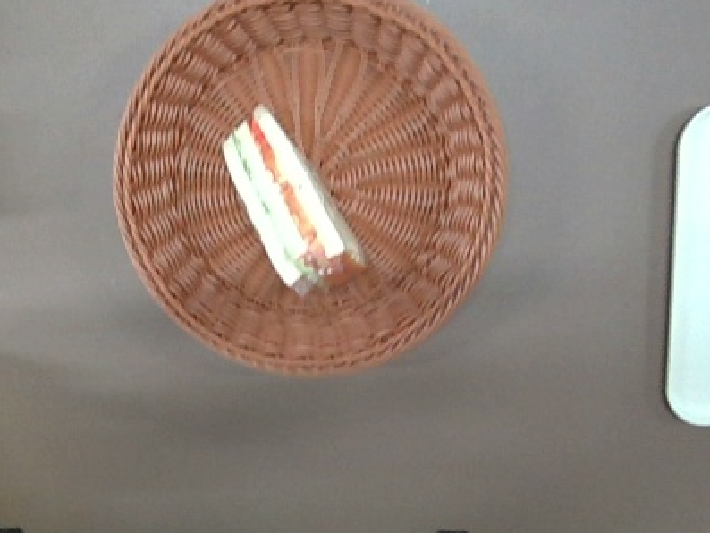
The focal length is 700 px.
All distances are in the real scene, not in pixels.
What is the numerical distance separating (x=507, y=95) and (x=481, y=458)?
313mm

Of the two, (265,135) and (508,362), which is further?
(508,362)

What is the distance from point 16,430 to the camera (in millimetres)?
621

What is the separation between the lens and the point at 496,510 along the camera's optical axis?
0.638 m

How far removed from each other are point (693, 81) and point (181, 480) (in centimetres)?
54.6

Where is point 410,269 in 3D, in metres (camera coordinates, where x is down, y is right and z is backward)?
(0.003, 0.044, -0.580)

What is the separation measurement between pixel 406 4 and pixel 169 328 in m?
0.325

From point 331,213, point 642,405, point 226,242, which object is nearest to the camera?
point 331,213

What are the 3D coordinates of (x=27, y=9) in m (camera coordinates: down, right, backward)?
(-0.206, -0.263, -0.549)

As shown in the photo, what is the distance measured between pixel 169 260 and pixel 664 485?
1.572ft

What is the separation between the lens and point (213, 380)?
0.612 m

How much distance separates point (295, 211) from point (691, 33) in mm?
332

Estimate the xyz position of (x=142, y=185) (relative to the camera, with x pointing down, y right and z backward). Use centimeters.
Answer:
(-6.4, -16.8, -53.7)

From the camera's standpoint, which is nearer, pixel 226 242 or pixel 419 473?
pixel 226 242

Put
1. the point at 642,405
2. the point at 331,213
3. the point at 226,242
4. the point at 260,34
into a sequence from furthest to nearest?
the point at 642,405
the point at 226,242
the point at 260,34
the point at 331,213

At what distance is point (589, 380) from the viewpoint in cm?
61.4

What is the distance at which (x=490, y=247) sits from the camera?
0.533 metres

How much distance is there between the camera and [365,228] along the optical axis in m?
0.574

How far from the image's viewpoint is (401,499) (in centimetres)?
63.6

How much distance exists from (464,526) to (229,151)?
0.401 metres

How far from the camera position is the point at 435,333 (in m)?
0.604

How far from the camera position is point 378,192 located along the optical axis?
0.569 metres
